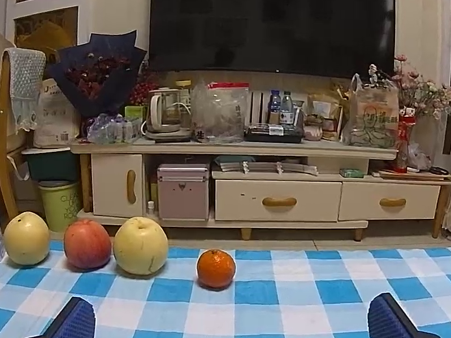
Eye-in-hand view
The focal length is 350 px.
Passing an item from the spot of the small orange at (215, 268) to the spot of the red apple, which image direction does it move: right or left?
A: right B: left
=> B
Which way should the camera pan to bring the red apple to the centre of the view, right or left?
A: left B: right
=> A
From the viewpoint of someone looking back toward the camera, is the small orange at (215, 268) left of the yellow pear?
A: no B: yes
=> B
